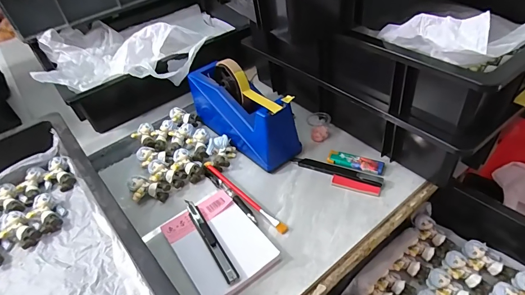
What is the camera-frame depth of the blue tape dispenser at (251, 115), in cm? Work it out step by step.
Edges: (193, 70), (301, 151)
Actual span across the view ≈ 21.1 cm
Span in pixels = √((301 - 193)² + (151 - 70)²) = 135 px
Focal length ≈ 330 px
Distance = focal length × actual span / span in pixels = 330 × 21.1 / 135 = 51.6 cm
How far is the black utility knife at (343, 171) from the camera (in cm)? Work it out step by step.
Edges: (292, 159), (383, 183)
Actual span across the view ≈ 13.3 cm
Span in pixels = √((383 - 292)² + (183 - 159)²) = 94 px
Distance = focal length × actual span / span in pixels = 330 × 13.3 / 94 = 46.7 cm
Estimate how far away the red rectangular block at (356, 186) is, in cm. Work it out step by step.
Edges: (331, 179), (380, 192)
Actual span across the view ≈ 6.8 cm
Span in pixels = √((380 - 331)² + (192 - 179)²) = 51 px
Distance = focal length × actual span / span in pixels = 330 × 6.8 / 51 = 44.0 cm
